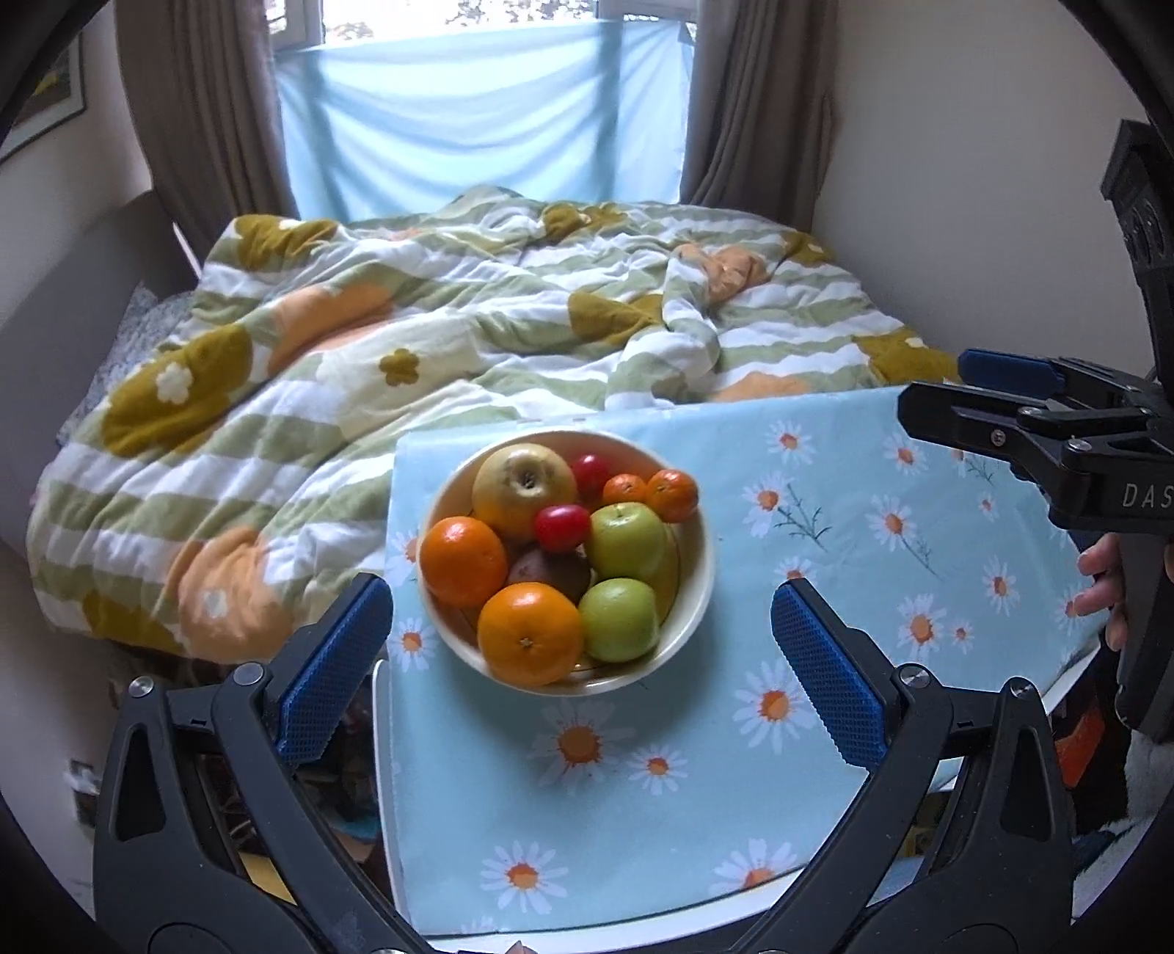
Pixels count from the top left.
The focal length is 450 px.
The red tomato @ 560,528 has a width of 0.034 meters.
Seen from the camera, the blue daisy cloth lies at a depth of 0.218 meters.
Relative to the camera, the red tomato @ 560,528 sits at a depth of 0.268 meters.
